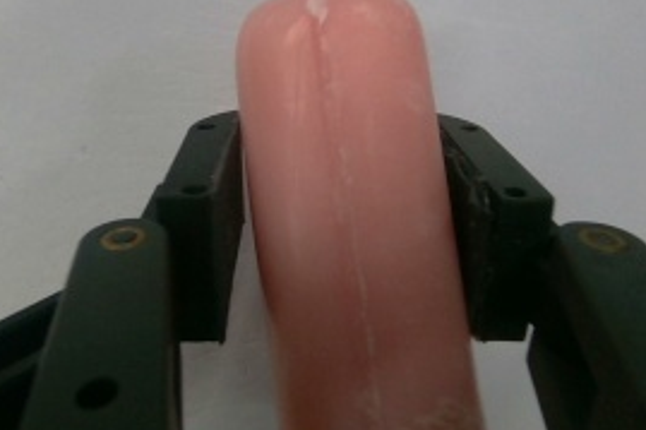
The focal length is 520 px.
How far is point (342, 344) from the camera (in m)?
0.076
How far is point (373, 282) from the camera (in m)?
0.076
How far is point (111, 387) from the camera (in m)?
0.053
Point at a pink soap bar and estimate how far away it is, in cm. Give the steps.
Location: (347, 188)
Endpoints: (258, 239), (448, 212)
Size in the image = sqrt((448 - 258)^2 + (239 - 212)^2) = 192 px
Real size ≈ 3.0 cm
Distance = focal length * real size / size in the image = 520 * 3.0 / 192 = 8.1 cm
